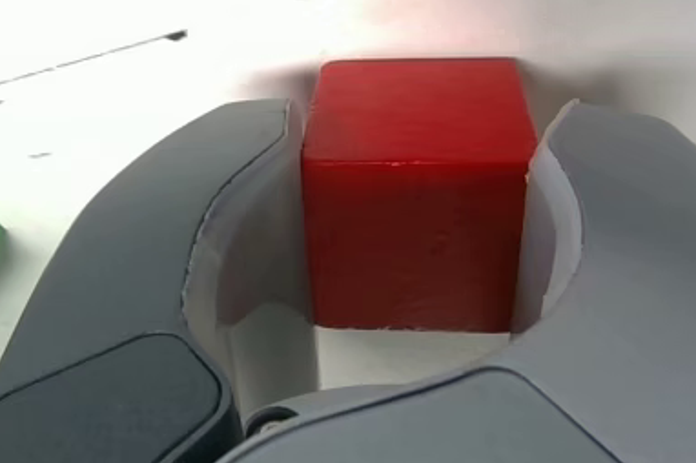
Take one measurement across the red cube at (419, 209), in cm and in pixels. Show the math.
Physical size ≈ 5.5 cm
Edge pixels: (419, 59), (419, 330)
Apparent size = 330 − 59 = 271 px
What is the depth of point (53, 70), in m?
0.165
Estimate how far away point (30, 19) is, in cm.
15.9
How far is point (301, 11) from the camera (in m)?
0.149
